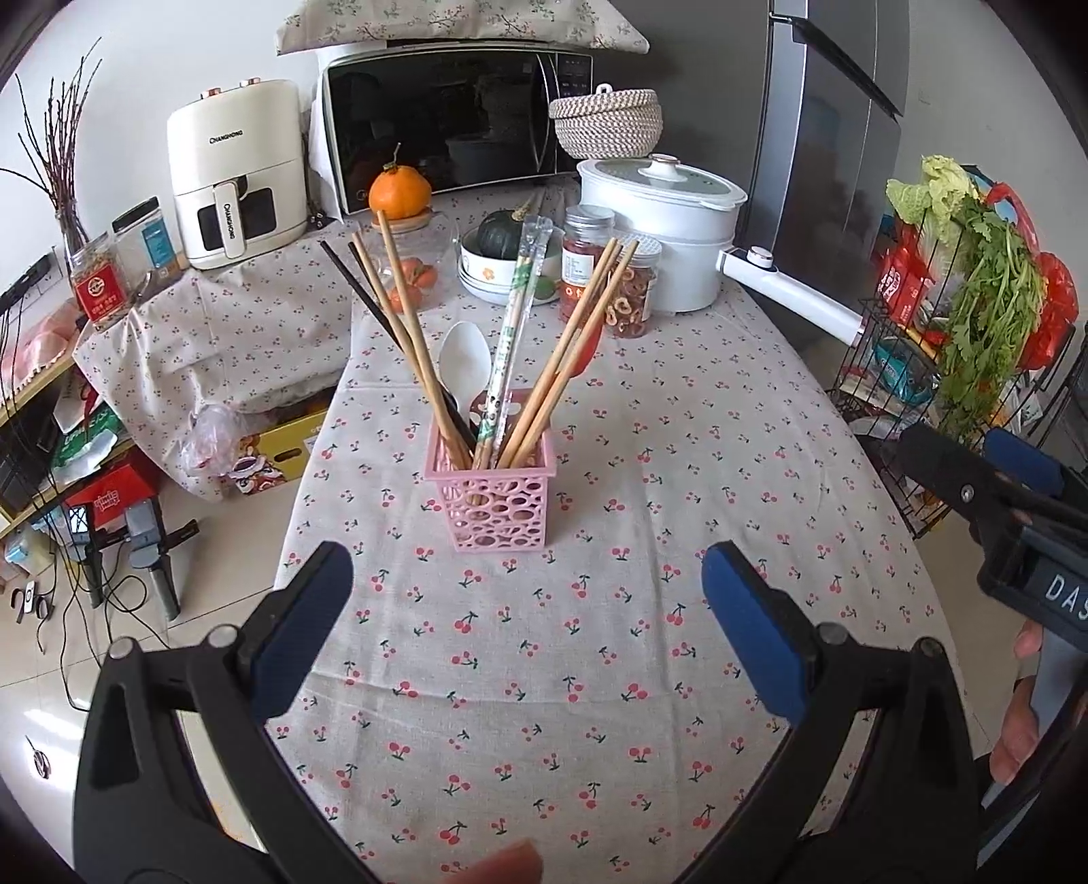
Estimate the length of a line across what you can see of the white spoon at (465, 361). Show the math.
True span ≈ 6.5 cm
Edge pixels: (465, 321), (465, 419)
Apparent span = 419 − 321 = 98 px
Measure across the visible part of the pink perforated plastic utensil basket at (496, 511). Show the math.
True span ≈ 6.8 cm
Edge pixels: (437, 487), (548, 493)
Apparent span = √((548 − 437)² + (493 − 487)²) = 111 px
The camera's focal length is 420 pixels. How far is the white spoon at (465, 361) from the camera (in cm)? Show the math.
Depth = focal length × true span ÷ apparent span = 420 × 6.5 ÷ 98 = 27.9 cm
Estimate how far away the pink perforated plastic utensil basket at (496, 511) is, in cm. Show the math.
Depth = focal length × true span ÷ apparent span = 420 × 6.8 ÷ 111 = 25.7 cm
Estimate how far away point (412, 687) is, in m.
0.231
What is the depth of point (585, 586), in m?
0.287
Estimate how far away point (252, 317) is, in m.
0.556
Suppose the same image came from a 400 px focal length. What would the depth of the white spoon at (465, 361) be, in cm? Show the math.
Depth = focal length × true span ÷ apparent span = 400 × 6.5 ÷ 98 = 26.5 cm
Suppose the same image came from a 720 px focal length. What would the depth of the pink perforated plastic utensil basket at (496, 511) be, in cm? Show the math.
Depth = focal length × true span ÷ apparent span = 720 × 6.8 ÷ 111 = 44.1 cm
